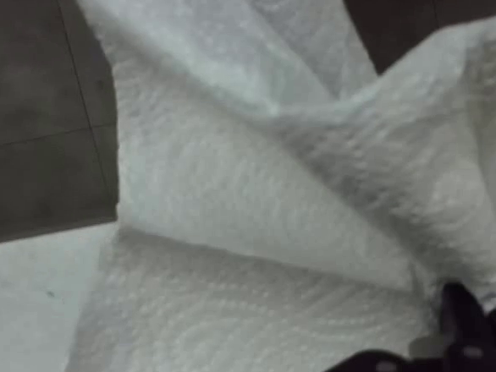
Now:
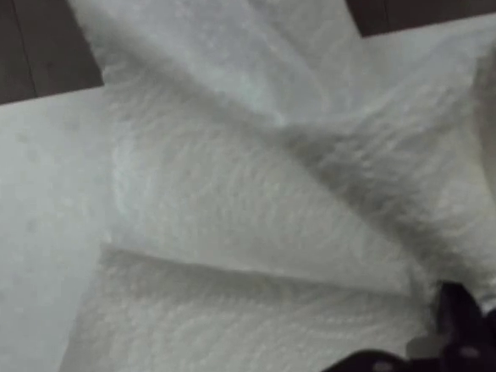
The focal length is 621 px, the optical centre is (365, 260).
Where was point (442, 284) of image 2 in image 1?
moved
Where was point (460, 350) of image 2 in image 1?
on the gripper
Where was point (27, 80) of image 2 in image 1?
[78, 101]
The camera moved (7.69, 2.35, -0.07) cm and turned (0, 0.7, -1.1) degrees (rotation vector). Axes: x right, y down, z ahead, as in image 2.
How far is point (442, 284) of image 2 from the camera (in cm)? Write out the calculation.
In image 1: it moved, so can't triangulate
Depth by eye: about 15.9 cm
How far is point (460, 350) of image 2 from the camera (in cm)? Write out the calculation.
In image 1: it moves with the camera, so can't triangulate
Depth by eye: about 12.9 cm
